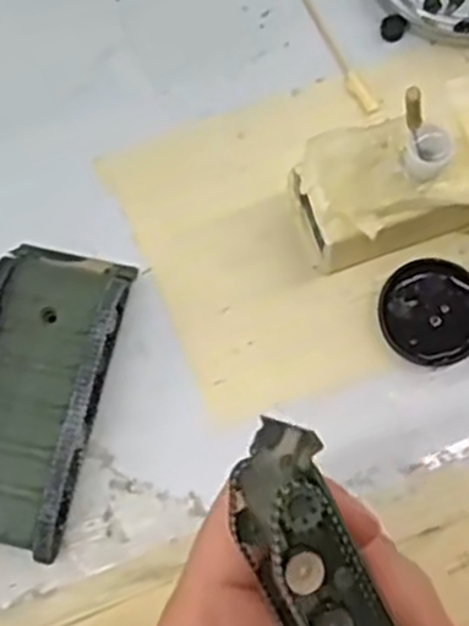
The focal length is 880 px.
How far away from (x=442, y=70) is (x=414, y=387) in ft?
0.393

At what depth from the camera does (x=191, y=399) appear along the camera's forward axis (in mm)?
296

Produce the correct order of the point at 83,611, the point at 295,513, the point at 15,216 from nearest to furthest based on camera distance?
the point at 295,513 → the point at 83,611 → the point at 15,216

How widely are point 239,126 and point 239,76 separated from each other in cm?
2.1

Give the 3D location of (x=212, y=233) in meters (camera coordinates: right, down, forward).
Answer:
(-0.008, -0.028, 0.313)

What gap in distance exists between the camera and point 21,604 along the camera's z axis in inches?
11.24

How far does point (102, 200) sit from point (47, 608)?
137 millimetres

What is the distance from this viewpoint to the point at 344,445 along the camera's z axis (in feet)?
0.951

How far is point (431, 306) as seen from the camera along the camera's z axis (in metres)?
0.297

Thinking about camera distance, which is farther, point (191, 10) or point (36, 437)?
point (191, 10)

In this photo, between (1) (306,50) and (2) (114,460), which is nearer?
(2) (114,460)

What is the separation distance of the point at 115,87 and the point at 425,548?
197 millimetres

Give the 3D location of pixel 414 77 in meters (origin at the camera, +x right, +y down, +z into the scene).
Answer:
(0.067, -0.087, 0.322)

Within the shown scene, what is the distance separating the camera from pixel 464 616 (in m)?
0.273

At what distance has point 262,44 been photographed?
33.1 centimetres

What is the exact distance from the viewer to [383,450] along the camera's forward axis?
11.40 inches

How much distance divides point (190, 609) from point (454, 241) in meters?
0.159

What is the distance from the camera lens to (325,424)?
0.291 meters

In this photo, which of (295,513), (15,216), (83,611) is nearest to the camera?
(295,513)

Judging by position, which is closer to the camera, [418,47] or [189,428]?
[189,428]

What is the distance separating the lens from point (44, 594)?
0.286 meters

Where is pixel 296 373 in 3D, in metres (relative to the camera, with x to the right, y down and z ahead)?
(0.021, 0.020, 0.298)

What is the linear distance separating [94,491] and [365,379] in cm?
9.6
